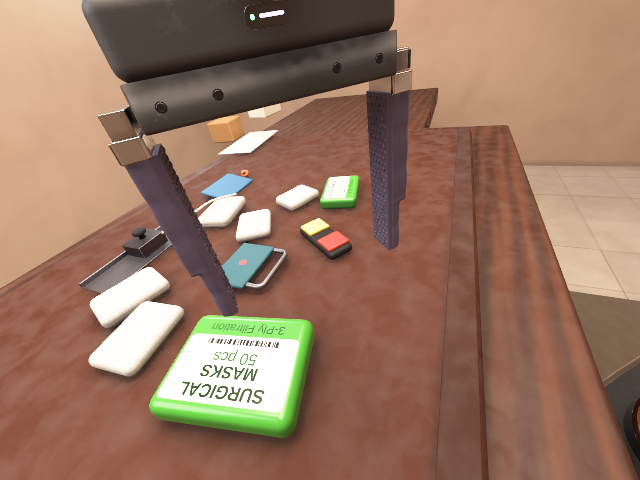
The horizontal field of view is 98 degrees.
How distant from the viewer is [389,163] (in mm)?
189

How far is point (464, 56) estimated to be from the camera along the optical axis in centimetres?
204.3

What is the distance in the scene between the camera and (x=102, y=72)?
6.591 feet

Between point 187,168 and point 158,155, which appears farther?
point 187,168

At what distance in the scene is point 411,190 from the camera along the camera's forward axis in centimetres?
71.0

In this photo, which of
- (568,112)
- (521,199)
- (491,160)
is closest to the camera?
(521,199)

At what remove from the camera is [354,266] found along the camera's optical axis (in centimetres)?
51.4

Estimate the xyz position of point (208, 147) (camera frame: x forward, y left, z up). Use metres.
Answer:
(2.974, 1.197, 0.993)

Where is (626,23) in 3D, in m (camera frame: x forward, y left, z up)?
(1.671, -1.849, 1.306)

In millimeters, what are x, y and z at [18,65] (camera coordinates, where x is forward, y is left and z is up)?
(1621, 1764, 1021)

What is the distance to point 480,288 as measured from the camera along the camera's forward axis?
487 mm

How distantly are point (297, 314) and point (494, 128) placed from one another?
44.50 inches

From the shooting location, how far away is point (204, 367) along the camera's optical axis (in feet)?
1.142

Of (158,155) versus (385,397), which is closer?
(158,155)

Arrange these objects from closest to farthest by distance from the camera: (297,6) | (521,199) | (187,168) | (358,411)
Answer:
(297,6) → (358,411) → (521,199) → (187,168)

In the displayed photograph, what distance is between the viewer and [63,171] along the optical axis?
186.8cm

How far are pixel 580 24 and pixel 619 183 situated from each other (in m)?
1.068

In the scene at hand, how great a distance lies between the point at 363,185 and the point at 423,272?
0.367 metres

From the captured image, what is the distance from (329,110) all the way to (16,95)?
6.082 ft

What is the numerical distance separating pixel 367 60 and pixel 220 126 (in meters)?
1.330

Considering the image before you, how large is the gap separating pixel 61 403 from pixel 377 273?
0.499 meters

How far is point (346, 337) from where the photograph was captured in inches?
15.65
